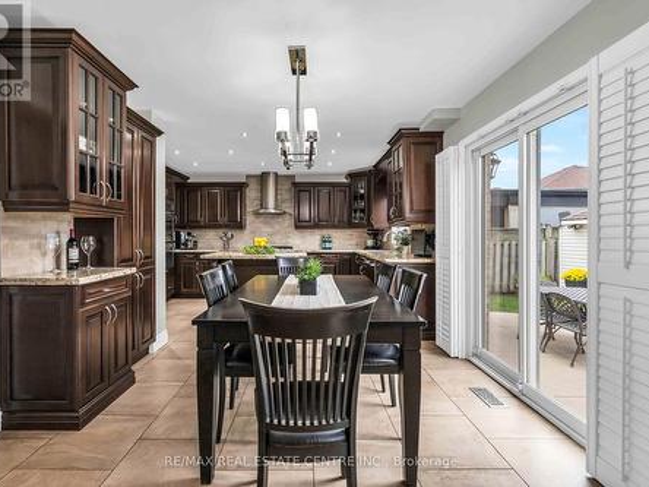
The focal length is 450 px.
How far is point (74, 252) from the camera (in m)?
3.240
